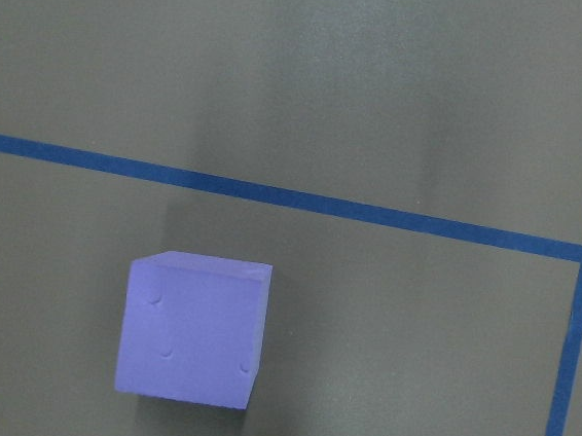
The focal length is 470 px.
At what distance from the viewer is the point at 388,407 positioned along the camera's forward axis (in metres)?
0.274

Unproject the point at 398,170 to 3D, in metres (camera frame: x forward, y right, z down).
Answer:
(0.273, 0.062, -0.028)

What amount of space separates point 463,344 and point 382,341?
0.047 m

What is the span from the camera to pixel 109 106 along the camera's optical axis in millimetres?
277

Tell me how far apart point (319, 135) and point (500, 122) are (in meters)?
0.104

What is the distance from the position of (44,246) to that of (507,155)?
0.897 ft

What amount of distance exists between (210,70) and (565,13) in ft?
0.678

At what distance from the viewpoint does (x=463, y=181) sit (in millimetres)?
272

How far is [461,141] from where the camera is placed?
271 millimetres

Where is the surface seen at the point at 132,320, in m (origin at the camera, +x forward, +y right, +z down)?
(0.218, -0.072, 0.047)

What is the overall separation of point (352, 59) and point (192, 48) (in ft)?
0.302

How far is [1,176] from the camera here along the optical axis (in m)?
0.279

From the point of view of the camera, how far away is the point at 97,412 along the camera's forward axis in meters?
0.279

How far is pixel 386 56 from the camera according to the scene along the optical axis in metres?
0.272

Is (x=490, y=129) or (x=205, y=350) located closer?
(x=205, y=350)

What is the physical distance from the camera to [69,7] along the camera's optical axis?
0.277 metres

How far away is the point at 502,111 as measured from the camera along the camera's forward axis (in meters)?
0.271

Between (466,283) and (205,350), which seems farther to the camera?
(466,283)

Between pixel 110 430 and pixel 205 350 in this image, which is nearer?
pixel 205 350

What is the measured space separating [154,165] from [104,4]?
0.097 m

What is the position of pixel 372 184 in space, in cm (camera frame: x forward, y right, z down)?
(27.3, 4.7, -1.9)
